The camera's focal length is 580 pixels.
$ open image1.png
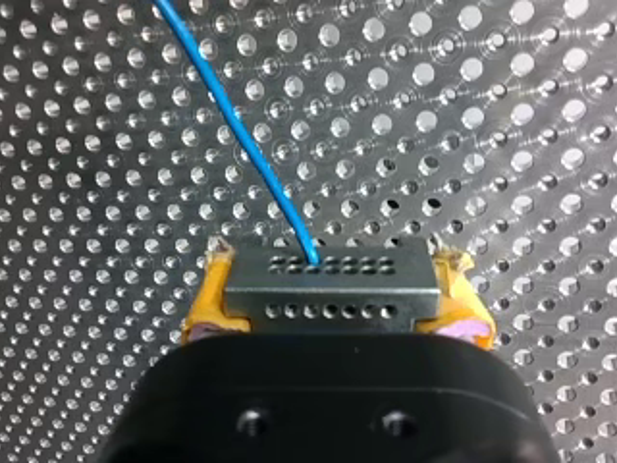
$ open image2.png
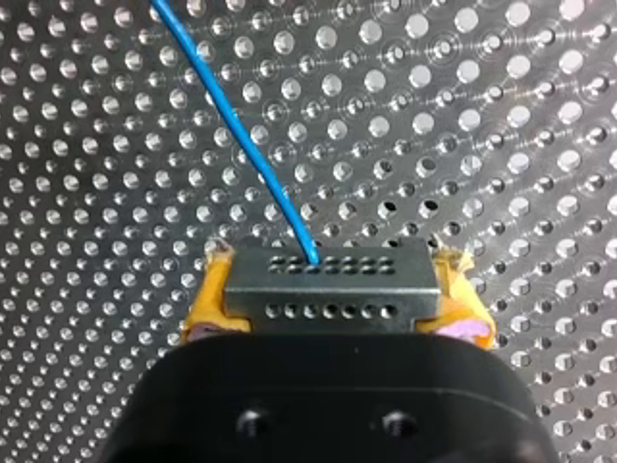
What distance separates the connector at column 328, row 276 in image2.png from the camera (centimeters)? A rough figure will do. Around 12 cm.
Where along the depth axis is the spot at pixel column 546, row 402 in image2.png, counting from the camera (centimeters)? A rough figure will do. 29 cm or so.
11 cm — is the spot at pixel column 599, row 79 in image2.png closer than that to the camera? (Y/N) N
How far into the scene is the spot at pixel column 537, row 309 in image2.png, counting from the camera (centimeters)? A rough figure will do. Somewhere near 27 cm.
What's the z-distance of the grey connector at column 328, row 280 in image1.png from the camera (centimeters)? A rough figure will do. Approximately 12 cm.
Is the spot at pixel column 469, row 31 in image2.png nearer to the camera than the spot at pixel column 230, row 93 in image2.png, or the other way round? The spot at pixel column 469, row 31 in image2.png is nearer.
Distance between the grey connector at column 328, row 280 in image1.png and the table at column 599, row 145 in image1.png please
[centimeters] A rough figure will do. They're about 17 cm apart.
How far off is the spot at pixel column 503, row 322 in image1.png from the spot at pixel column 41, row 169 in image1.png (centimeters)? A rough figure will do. 27 cm
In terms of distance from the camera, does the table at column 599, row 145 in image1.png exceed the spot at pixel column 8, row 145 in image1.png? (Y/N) N
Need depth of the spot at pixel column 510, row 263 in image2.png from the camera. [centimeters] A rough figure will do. 27 cm or so.
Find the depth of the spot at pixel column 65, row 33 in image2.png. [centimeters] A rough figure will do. 30 cm from the camera.
